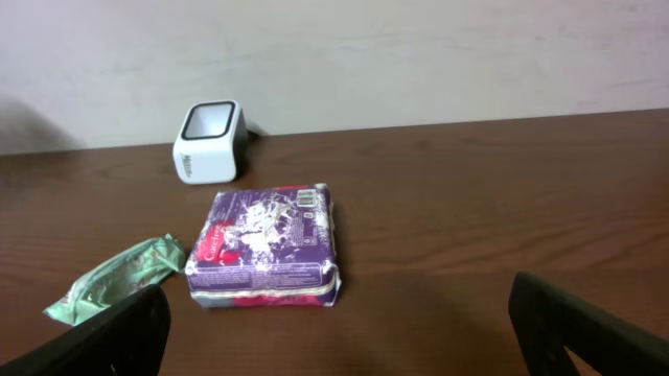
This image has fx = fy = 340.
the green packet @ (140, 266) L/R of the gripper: left
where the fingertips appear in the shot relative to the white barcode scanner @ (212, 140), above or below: below
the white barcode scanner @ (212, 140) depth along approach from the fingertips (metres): 0.38
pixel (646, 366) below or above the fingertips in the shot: below
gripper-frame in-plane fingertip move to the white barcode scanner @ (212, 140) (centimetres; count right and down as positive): -17, 7
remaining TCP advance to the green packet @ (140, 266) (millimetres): 197
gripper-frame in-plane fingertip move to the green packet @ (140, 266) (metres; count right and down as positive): -0.19, 0.14
